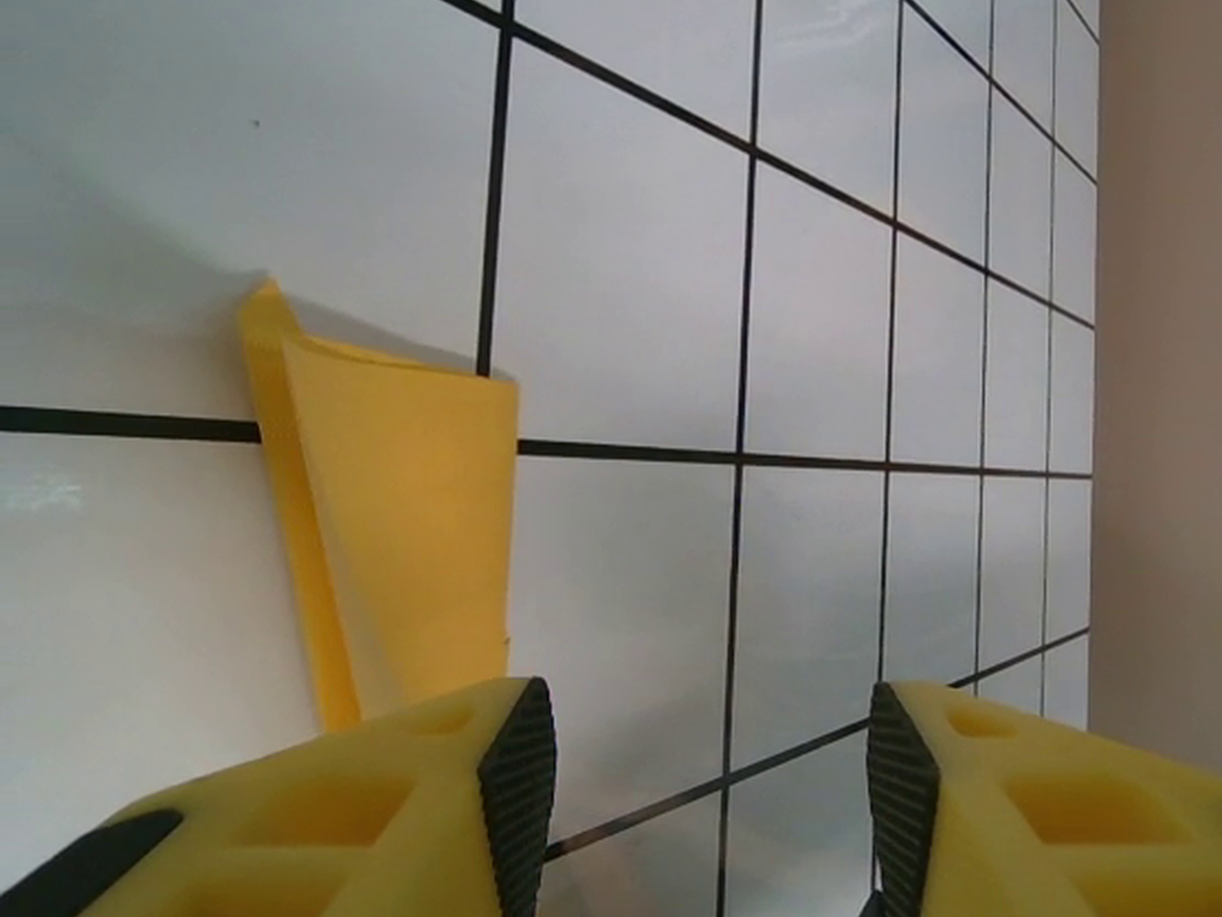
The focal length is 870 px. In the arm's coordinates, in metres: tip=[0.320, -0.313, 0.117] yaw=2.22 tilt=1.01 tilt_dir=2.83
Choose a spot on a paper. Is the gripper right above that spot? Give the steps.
Paper: pixel (405, 531)
Going straight down, the gripper lands at: (247, 604)
Gap right in the image ≈ 0.030 m
Gap up in the image ≈ 0.011 m
Image right, in the arm's axes = (cos(yaw), sin(yaw)) = (cos(2.22), sin(2.22)) = (-0.605, 0.797)
Image up, in the arm's axes = (-sin(yaw), cos(yaw)) = (-0.797, -0.605)
Move = gap right × image right + gap up × image up = 0.030 × (-0.605, 0.797) + 0.011 × (-0.797, -0.605) = (-0.027, 0.017) m
Goal = tip + move = (0.320, -0.313) + (-0.027, 0.017) = (0.293, -0.296) m
Length of the move = √((-0.027)² + 0.017²) = 0.032 m
Lined up (within 0.02 m)? 0.032 ≥ 0.02, so no
